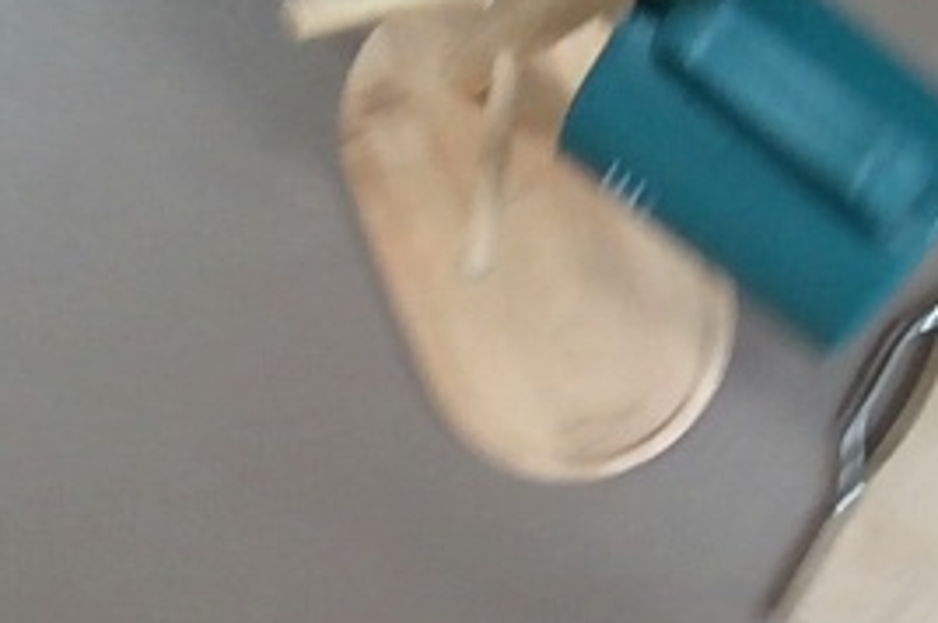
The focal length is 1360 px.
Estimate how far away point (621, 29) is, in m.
0.32
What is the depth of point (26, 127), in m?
0.53
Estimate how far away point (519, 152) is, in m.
0.57
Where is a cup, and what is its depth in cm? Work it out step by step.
Position in the image: (775, 180)
Edges: (628, 18), (923, 260)
Span in pixels = √((923 - 628)² + (260 - 18)²) = 382 px
Physical span ≈ 9.4 cm
Depth = focal length · physical span / span in pixels = 1360 · 9.4 / 382 = 33.5 cm
